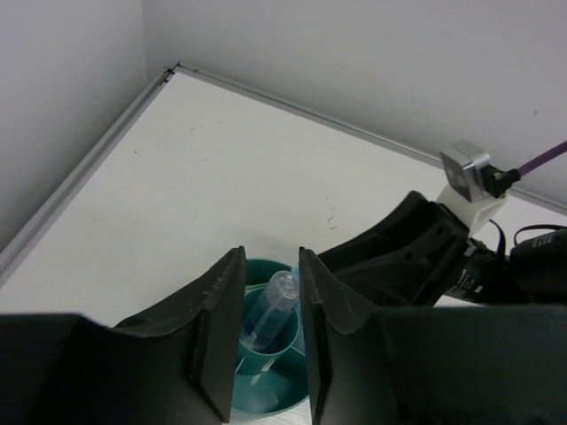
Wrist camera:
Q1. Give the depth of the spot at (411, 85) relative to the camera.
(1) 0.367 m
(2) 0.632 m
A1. (2) 0.632 m

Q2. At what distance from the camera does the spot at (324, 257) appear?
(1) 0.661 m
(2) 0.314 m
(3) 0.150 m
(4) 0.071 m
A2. (2) 0.314 m

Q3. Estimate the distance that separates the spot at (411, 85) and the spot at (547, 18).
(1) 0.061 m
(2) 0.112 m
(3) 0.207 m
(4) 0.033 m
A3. (3) 0.207 m

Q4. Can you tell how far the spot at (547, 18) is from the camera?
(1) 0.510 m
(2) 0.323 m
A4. (1) 0.510 m

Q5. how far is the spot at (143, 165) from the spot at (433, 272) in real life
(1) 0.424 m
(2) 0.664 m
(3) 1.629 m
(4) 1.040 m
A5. (1) 0.424 m

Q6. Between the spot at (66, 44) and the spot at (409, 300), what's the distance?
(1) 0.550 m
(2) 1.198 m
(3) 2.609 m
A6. (1) 0.550 m

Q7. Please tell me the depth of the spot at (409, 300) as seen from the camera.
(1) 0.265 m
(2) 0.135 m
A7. (1) 0.265 m

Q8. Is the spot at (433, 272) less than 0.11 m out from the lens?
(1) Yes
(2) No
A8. (2) No

